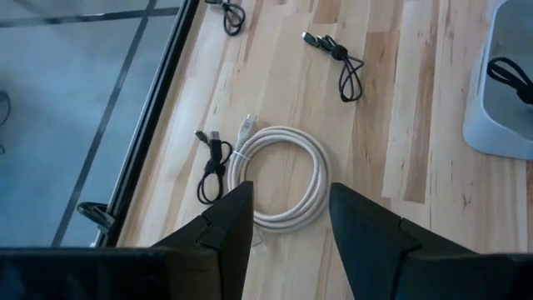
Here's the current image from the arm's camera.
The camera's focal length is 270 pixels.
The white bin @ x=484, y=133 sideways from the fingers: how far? Probably 19.7 cm to the right.
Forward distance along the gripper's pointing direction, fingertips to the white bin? 15.1 cm.
